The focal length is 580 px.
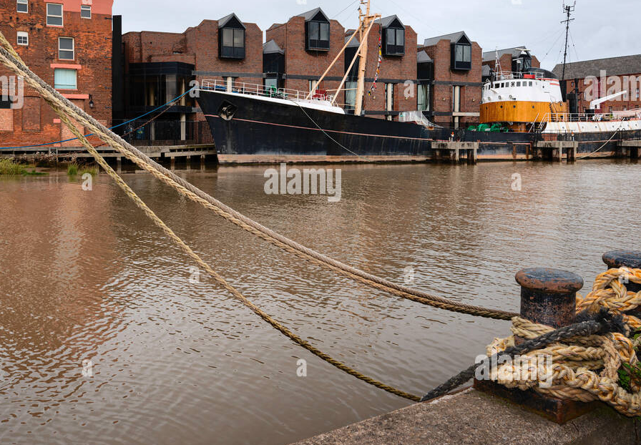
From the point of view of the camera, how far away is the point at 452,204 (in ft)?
53.1

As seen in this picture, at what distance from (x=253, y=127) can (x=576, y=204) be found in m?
19.1

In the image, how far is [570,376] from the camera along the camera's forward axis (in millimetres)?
2484

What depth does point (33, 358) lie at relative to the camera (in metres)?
4.86

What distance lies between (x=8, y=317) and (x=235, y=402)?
10.3ft

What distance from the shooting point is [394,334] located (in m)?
5.57

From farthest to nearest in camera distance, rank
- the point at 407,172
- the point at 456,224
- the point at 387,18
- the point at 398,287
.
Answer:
the point at 387,18 > the point at 407,172 > the point at 456,224 > the point at 398,287

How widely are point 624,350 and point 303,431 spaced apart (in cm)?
200

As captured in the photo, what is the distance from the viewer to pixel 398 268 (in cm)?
805

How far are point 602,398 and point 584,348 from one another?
229 mm

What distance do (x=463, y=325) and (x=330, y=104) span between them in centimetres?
2908

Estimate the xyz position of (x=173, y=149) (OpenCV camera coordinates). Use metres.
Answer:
(-7.81, -3.86, 30.26)

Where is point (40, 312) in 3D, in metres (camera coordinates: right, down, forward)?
(-2.99, 0.96, 6.05)

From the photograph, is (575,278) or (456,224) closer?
(575,278)

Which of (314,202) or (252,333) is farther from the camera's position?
(314,202)

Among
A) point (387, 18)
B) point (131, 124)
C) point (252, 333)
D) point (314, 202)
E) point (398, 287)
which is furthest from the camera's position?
point (387, 18)

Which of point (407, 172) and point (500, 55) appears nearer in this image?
point (407, 172)

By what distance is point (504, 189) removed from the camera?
20.8 metres

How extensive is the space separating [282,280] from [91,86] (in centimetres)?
3012

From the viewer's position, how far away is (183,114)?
132 feet

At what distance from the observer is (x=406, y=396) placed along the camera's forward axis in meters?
3.69

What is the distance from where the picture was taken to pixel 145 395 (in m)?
4.22

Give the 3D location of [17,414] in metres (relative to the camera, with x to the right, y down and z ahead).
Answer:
(-2.07, 1.31, 3.88)
